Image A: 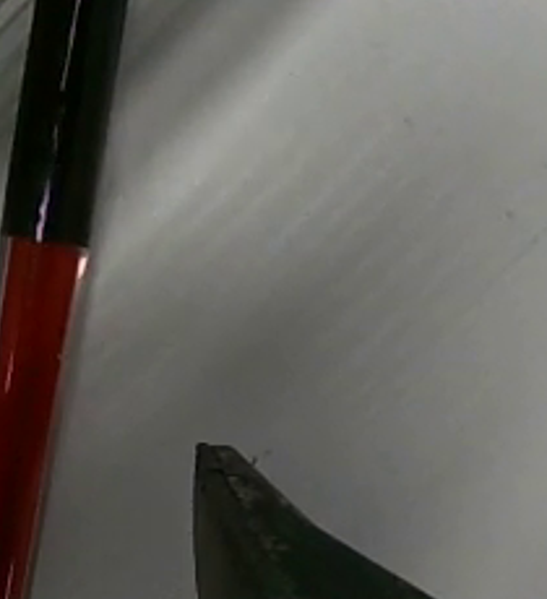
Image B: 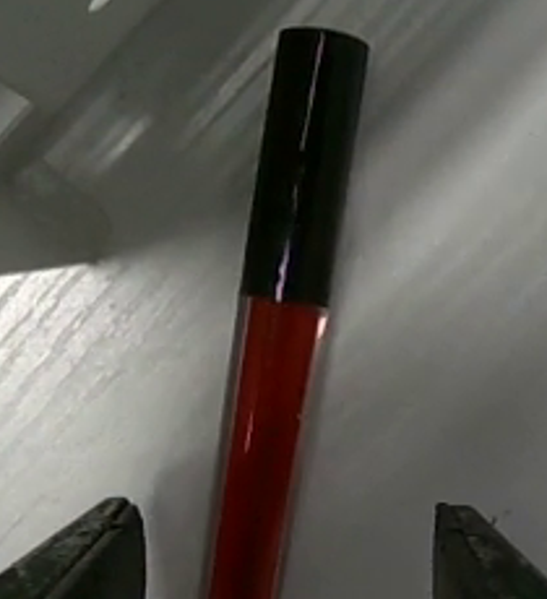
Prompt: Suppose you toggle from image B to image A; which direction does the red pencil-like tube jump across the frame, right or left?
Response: Left

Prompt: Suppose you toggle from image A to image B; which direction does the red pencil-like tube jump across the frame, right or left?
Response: Right

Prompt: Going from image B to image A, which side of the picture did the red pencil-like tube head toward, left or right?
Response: Left

